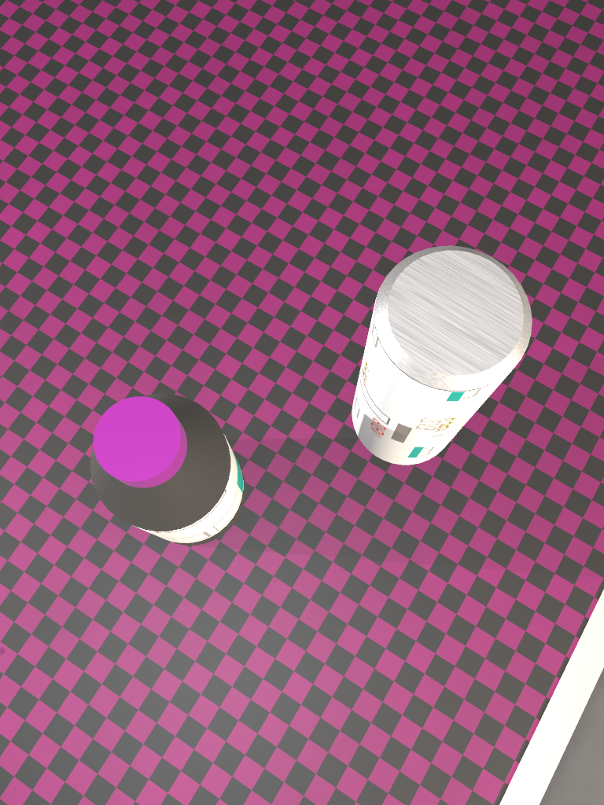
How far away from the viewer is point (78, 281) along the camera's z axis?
0.38 m

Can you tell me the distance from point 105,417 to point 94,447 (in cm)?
1.1

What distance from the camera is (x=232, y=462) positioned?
28.5 centimetres

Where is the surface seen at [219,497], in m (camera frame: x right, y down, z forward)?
(-0.033, 0.038, 0.271)

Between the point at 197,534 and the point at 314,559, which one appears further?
the point at 314,559

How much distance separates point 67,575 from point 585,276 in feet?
1.03

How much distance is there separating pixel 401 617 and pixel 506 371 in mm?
154

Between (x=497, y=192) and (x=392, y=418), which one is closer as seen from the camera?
(x=392, y=418)

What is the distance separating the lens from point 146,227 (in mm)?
388

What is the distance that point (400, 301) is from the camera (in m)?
0.23

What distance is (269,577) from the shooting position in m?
0.33

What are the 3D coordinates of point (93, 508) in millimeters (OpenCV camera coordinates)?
(-105, 53, 344)

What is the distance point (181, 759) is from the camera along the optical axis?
311mm

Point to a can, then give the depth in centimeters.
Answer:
(436,350), 22.3 centimeters

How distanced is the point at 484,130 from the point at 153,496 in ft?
0.98

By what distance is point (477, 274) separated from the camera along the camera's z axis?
23.0 cm

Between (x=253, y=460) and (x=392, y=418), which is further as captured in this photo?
(x=253, y=460)

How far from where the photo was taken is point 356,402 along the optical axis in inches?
12.58
